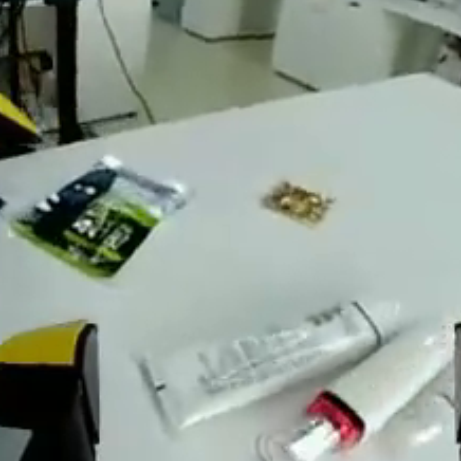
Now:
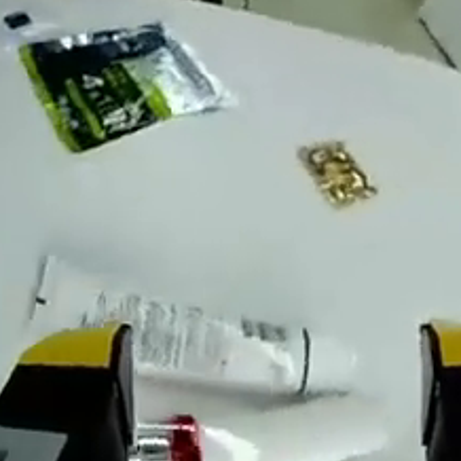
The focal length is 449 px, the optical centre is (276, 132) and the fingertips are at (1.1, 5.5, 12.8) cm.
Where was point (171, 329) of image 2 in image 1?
[269, 351]
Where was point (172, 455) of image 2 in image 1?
[332, 422]
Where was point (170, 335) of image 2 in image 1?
[271, 355]
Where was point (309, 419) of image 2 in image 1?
[400, 351]
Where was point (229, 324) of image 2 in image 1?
[303, 326]
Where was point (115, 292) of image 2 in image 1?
[209, 349]
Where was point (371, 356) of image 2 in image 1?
[408, 303]
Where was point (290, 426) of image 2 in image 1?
[389, 363]
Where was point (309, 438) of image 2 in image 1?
[411, 363]
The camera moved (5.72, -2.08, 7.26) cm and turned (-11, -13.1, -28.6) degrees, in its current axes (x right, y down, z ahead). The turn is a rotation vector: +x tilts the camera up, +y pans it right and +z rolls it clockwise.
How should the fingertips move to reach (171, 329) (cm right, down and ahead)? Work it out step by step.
Same point in image 1: (269, 351)
Lens distortion: large, but it mostly cancels out here
Corrected for the turn = (269, 351) rotated by (11, 13.1, 28.6) degrees = (288, 252)
Shift in x = 288 - 171 = 117 px
Pixels from centre = 288 - 276 = 12 px
Depth = (focal length * move right - pixels from centre * move ahead) / shift = (449 * 5.72 - 12 * 7.26) / 117 = (2568.28 - 87.12) / 117 = 2481.16 / 117 = 21.2 cm
Right of the camera ~ -5.4 cm
Down from the camera ~ 10.2 cm
Offset = (right, down, depth) - fingertips = (-5.4, 10.2, 21.2) - (1.1, 5.5, 12.8) = (-6.5, 4.7, 8.4) cm
Between the fingers? no
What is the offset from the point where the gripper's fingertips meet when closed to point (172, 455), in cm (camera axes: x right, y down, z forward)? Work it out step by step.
Same point in image 1: (332, 422)
Lens distortion: large, but it mostly cancels out here
Corrected for the turn = (332, 422) rotated by (11, 13.1, 28.6) degrees = (308, 335)
Shift in x = 308 - 172 = 136 px
Pixels from centre = 308 - 276 = 32 px
Depth = (focal length * move right - pixels from centre * move ahead) / shift = (449 * 5.72 - 32 * 7.26) / 136 = (2568.28 - 232.32) / 136 = 2335.96 / 136 = 17.2 cm
Right of the camera ~ -5.1 cm
Down from the camera ~ 15.7 cm
Offset = (right, down, depth) - fingertips = (-5.1, 15.7, 17.2) - (1.1, 5.5, 12.8) = (-6.2, 10.2, 4.4) cm
Between the fingers? no
